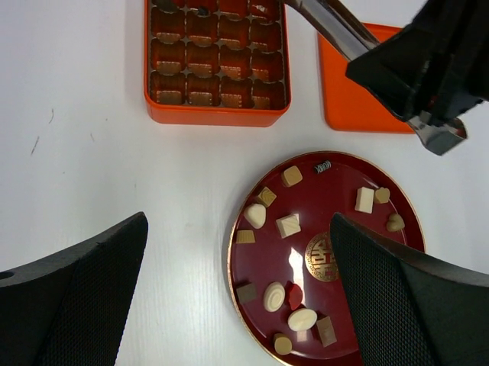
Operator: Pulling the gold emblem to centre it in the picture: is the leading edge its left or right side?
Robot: left
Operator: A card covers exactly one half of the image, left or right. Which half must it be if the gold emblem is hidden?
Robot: right
